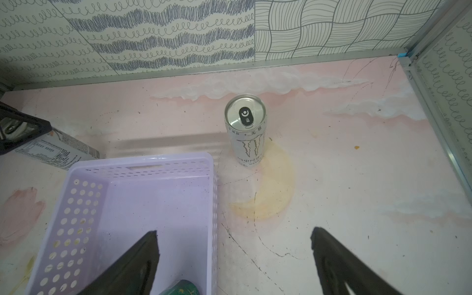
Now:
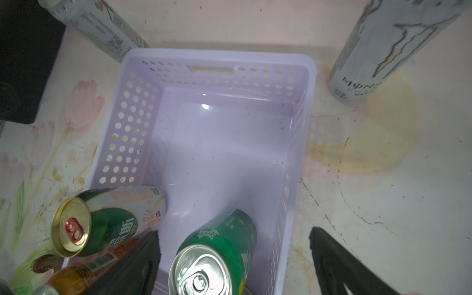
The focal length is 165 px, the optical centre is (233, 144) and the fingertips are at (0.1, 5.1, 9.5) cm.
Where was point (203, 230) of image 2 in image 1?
out of view
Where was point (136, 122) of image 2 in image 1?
[80, 222]
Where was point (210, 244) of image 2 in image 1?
out of view
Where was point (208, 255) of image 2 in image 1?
out of view
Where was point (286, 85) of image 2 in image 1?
[203, 167]
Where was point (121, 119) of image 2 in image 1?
[63, 225]
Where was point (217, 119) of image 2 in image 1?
[157, 201]
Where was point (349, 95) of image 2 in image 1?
[247, 164]
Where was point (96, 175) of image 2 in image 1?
[33, 292]
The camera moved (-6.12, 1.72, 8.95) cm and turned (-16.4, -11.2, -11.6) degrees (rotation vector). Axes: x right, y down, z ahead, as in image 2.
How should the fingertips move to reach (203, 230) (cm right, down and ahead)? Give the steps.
Match in image 1: out of view, so can't triangulate
Depth by eye ≈ 15.1 cm
Right of the camera ≈ -2.8 cm
Down from the camera ≈ 7.4 cm
From the fingertips = (right, down, depth) - fingertips = (-2.8, 7.4, 15.1) - (0.1, 5.1, 9.5) = (-2.9, 2.3, 5.6) cm
Between the fingers? no
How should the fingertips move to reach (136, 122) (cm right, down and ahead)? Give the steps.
Match in image 1: (80, 222)
Lens distortion: small, but non-square pixels can throw off triangulation
Depth by eye ≈ 26.6 cm
Right of the camera ≈ -15.6 cm
Down from the camera ≈ -3.3 cm
From the fingertips = (right, down, depth) - fingertips = (-15.6, -3.3, 26.6) - (0.1, 5.1, 9.5) = (-15.7, -8.4, 17.1) cm
Between the fingers? no
